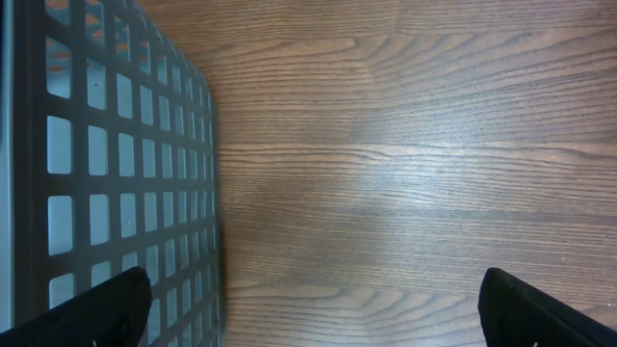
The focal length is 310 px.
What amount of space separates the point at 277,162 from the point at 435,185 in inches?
7.05

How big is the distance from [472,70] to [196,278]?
0.35 meters

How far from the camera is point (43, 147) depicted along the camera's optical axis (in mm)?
133

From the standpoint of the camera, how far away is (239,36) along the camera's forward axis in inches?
14.97

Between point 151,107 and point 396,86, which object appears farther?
point 396,86

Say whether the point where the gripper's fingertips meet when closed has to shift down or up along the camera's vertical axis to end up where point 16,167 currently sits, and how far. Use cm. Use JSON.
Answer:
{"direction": "up", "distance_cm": 3.7}

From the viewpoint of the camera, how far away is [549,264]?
1.055ft

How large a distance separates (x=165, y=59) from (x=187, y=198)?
117 mm

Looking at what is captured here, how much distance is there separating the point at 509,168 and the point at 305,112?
0.23m

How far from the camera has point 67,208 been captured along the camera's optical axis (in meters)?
0.14

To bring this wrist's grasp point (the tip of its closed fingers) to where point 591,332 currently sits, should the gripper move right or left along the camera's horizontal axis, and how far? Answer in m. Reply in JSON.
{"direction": "right", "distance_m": 0.055}

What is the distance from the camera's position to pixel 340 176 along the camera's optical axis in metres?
0.36

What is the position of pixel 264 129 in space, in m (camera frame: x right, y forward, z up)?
(-0.053, 0.372, 0.053)

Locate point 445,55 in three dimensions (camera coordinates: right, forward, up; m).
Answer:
(0.150, 0.343, 0.132)

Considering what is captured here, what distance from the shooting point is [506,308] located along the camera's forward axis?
8.0cm

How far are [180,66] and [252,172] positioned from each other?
0.14m

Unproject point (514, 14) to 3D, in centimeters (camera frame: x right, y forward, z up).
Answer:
(22.0, 33.3, 17.2)

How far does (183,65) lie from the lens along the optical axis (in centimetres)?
28.6

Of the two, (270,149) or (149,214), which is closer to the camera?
(149,214)

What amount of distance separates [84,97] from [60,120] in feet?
0.07

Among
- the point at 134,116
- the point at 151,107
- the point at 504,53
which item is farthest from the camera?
the point at 504,53

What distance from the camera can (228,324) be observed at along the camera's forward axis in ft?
1.22

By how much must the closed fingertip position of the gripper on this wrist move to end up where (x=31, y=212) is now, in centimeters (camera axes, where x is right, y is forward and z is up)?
(-11.1, 3.0, 1.8)

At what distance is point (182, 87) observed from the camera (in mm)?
279

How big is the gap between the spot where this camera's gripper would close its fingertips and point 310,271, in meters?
0.28

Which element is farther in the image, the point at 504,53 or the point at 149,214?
the point at 504,53

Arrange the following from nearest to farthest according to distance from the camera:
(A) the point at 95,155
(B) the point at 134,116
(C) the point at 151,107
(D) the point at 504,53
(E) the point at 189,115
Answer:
(A) the point at 95,155 < (B) the point at 134,116 < (C) the point at 151,107 < (E) the point at 189,115 < (D) the point at 504,53
